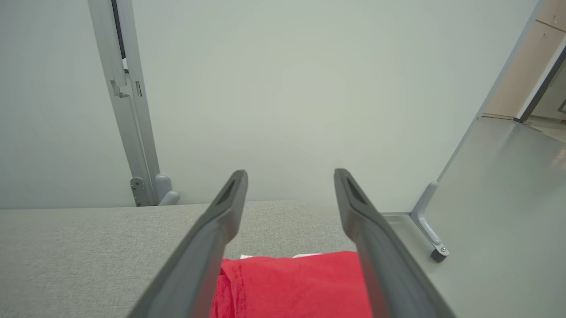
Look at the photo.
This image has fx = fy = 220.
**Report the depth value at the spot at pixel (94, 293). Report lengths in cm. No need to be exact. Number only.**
23

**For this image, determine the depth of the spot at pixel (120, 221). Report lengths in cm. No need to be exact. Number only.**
32

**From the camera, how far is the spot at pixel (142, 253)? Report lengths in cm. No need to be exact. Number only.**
28

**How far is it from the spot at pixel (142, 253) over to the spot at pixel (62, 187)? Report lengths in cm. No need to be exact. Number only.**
46

